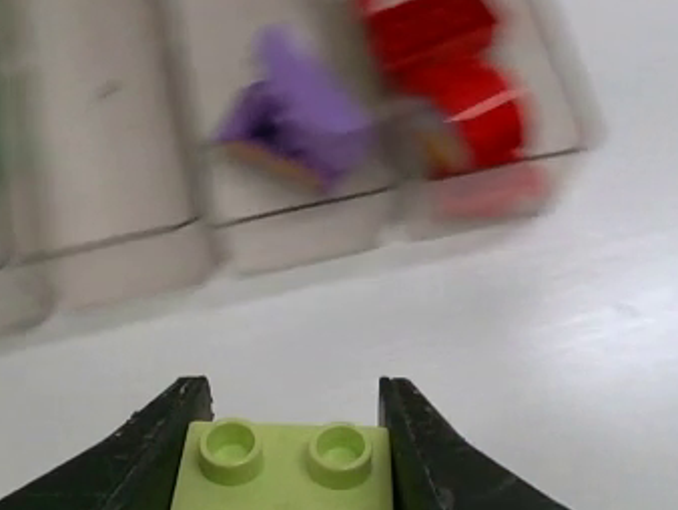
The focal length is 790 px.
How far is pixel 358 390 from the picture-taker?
0.335 m

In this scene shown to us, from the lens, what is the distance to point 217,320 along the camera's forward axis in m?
0.347

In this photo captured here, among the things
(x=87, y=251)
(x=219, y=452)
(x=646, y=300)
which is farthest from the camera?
(x=646, y=300)

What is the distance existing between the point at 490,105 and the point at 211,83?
0.472ft

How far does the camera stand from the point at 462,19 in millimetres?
382

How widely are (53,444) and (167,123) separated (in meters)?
0.160

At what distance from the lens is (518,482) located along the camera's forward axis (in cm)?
9.2

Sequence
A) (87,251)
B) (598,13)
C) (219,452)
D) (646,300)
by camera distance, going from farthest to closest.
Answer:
(598,13), (646,300), (87,251), (219,452)

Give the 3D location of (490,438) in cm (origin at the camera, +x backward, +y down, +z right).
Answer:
(-32.7, 7.7, 6.4)

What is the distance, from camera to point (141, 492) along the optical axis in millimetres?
91

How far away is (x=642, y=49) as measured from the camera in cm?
40.3

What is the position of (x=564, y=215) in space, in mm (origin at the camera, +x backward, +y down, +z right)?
(-367, -18, 104)

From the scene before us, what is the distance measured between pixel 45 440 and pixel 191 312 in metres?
0.083

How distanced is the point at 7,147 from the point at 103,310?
93mm

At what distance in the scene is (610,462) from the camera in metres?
0.323

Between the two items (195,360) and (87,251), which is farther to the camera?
(195,360)

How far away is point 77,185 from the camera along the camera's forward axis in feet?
1.220

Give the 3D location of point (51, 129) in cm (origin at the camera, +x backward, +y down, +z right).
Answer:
(-38.3, -6.1, -14.0)

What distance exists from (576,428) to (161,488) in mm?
263

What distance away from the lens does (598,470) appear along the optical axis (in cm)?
32.2

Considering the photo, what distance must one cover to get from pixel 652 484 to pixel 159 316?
0.728 ft

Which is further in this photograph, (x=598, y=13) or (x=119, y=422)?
(x=598, y=13)
